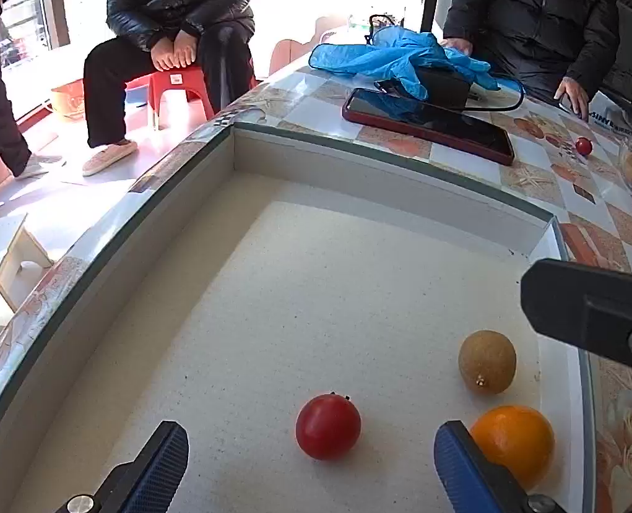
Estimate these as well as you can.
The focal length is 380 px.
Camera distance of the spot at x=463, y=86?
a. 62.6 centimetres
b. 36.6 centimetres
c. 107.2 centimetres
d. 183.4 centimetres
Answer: b
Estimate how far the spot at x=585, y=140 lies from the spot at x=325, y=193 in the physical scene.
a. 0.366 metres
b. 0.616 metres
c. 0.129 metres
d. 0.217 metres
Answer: a
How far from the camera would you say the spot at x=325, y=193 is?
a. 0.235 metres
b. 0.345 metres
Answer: a
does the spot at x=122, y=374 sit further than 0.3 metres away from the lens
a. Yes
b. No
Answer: b
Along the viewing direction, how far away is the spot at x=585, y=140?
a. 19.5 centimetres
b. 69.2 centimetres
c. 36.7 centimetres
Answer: c
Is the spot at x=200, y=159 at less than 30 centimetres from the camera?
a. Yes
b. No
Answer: a
